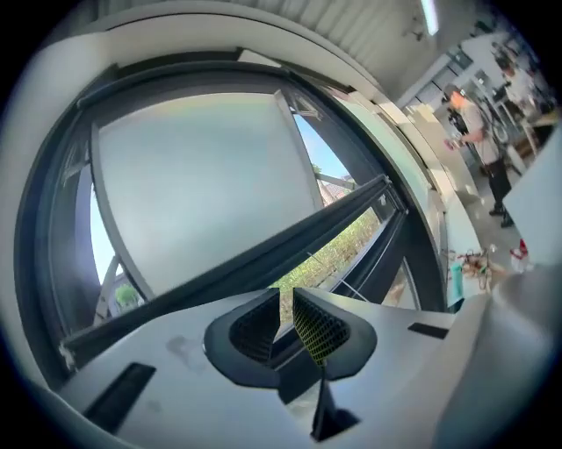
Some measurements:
1. What is the depth value of pixel (211, 125) (centimetres)? Round it. Return JSON.
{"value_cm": 39}
2. Looking at this photo, is pixel (255, 122) farther from the camera than pixel (379, 242)? Return JSON.
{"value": true}
3. Is pixel (385, 234) nearer to the camera than pixel (256, 298), or the other way round? Return JSON.
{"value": "pixel (256, 298)"}
4. How far away from the viewer does pixel (332, 331) sit (centimetres)? Round it. Return JSON.
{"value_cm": 6}
5. Tell me the distance from the viewpoint to pixel (221, 141). Measure in centimetres. Round it. Return JSON.
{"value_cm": 41}
6. What distance is there between pixel (255, 122) and pixel (379, 242) (centimetres)? Round it. Return JSON.
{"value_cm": 62}
